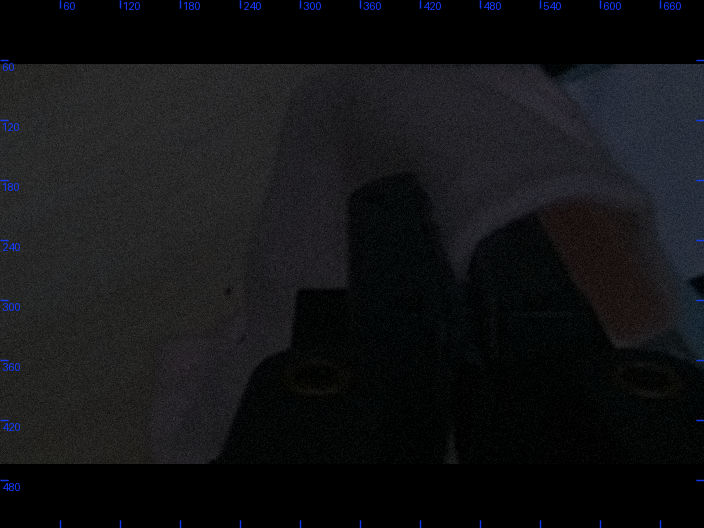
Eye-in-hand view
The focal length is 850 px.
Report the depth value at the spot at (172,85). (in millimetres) 316
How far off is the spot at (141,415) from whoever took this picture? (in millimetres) 297
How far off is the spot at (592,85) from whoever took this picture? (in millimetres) 304
